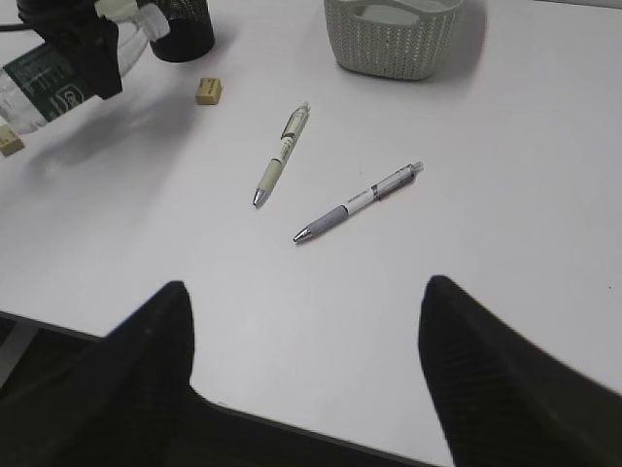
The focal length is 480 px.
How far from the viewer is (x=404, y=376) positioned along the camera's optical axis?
32.8 cm

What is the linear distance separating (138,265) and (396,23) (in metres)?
0.323

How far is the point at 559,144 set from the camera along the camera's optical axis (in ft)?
1.500

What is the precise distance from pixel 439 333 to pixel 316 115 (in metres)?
0.414

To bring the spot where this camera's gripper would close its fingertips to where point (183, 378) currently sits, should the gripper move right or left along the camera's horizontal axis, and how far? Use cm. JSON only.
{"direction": "left", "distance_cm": 2.9}

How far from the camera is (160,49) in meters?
0.559

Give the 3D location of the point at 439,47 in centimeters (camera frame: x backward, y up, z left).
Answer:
(-48.6, 17.0, -12.9)

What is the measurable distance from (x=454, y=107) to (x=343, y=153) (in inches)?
5.19

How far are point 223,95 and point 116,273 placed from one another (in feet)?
0.758

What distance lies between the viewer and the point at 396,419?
12.27 inches

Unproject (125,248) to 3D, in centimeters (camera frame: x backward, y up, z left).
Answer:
(-40.3, -2.8, 15.7)

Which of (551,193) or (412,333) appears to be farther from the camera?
(551,193)

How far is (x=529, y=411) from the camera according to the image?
0.068 m

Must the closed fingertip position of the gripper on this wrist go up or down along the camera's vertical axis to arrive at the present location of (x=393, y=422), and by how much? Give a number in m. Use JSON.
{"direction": "down", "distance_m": 0.109}

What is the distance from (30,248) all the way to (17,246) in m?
0.012

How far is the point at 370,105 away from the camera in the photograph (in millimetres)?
504

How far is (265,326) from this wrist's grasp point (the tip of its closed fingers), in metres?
0.243

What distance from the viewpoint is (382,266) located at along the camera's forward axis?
382 mm

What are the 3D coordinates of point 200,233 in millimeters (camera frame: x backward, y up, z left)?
(-409, -16, 96)

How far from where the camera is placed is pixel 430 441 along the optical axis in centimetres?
30.3

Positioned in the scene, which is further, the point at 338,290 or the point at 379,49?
the point at 379,49

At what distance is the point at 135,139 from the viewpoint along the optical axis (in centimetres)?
48.5

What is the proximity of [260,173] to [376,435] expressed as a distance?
246mm

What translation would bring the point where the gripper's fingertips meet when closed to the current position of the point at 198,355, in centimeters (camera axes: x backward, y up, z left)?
(-22.2, -7.5, 8.0)

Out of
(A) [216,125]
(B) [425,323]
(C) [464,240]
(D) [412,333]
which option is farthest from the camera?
(A) [216,125]

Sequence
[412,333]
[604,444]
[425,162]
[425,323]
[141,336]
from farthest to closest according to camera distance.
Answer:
[425,162], [412,333], [425,323], [141,336], [604,444]

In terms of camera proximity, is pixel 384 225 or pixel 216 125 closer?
pixel 384 225
